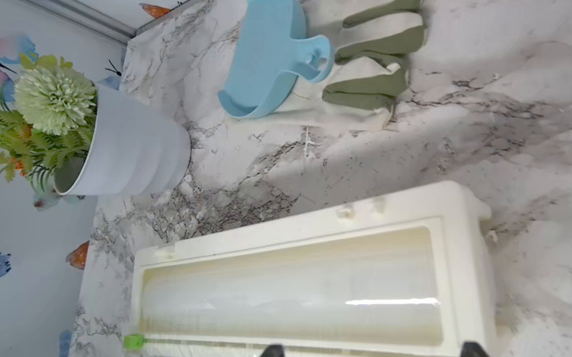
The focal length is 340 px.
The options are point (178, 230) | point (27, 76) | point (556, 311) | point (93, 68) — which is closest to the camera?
point (556, 311)

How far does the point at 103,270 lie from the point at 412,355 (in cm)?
59.8

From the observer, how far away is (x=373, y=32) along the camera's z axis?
0.291 m

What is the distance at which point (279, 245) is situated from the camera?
0.796ft

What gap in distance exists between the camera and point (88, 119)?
0.426m

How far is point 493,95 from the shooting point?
0.216m

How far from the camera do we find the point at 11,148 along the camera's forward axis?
16.15 inches

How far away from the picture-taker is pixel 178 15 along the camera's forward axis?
61.3cm

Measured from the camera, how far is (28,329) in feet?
2.316

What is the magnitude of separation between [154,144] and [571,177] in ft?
1.437

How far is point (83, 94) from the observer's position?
0.399m

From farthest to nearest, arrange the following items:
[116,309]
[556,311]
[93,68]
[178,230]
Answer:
1. [93,68]
2. [116,309]
3. [178,230]
4. [556,311]

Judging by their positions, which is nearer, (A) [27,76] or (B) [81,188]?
(A) [27,76]

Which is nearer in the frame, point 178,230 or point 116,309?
point 178,230

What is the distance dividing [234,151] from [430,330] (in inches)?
12.72

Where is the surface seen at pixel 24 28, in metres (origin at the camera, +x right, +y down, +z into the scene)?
(-0.439, -0.245, 0.705)

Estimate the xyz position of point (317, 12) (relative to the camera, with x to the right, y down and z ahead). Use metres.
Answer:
(0.036, -0.161, 0.350)

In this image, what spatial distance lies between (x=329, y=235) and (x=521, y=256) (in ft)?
0.409

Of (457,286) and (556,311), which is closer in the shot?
(457,286)

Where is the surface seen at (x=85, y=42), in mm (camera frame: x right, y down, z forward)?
(-373, -248, 758)

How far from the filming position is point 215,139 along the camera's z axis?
470 millimetres

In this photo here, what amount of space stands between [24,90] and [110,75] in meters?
0.431

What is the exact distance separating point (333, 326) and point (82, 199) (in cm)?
69.3
